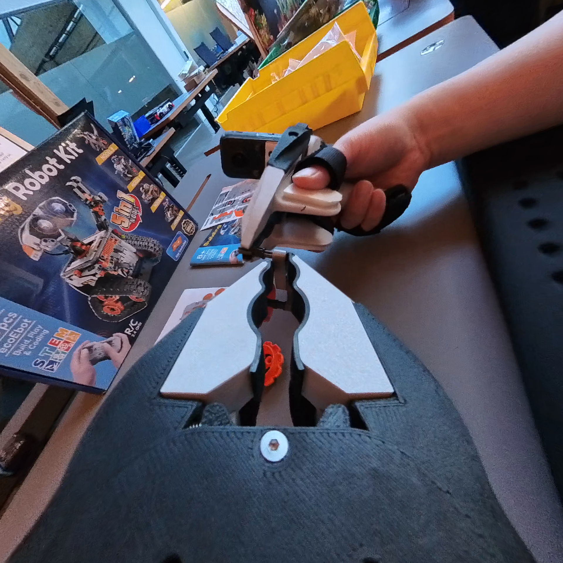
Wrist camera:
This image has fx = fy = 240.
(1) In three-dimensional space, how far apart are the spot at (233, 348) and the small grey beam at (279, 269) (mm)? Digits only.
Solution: 73
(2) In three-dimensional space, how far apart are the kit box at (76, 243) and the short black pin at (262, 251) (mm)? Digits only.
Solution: 299
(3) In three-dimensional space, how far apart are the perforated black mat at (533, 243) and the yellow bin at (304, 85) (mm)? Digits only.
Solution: 416
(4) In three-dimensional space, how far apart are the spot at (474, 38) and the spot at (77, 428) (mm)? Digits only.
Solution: 801
